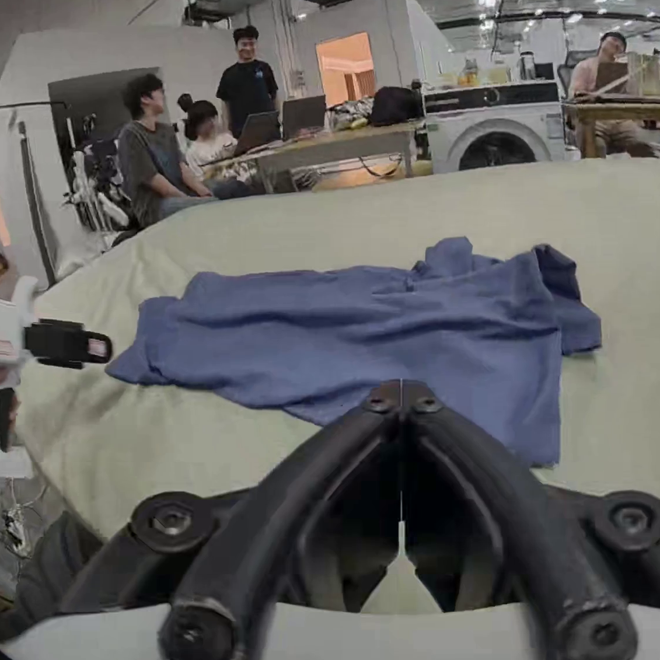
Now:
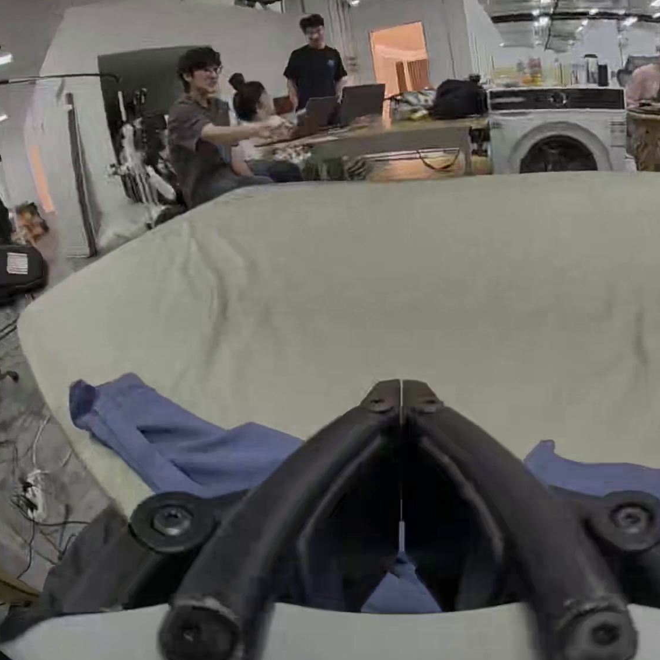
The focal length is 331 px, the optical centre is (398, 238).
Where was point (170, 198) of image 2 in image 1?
[123, 224]
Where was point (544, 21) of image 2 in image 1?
[490, 25]
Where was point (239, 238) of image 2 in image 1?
[183, 255]
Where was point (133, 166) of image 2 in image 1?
[85, 193]
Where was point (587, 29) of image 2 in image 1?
[534, 29]
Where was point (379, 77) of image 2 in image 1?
[324, 90]
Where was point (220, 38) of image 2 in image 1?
[165, 59]
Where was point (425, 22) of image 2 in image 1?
[370, 32]
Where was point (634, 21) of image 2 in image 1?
[579, 19]
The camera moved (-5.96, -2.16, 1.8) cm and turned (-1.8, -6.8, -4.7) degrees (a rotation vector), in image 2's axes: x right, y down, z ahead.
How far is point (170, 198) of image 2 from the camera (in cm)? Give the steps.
Match in image 1: (123, 224)
Lens distortion: too large to triangulate
Depth by eye: about 262.3 cm
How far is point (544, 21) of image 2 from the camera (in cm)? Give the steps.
Match in image 1: (490, 25)
Lens distortion: too large to triangulate
Depth by eye: about 611.2 cm
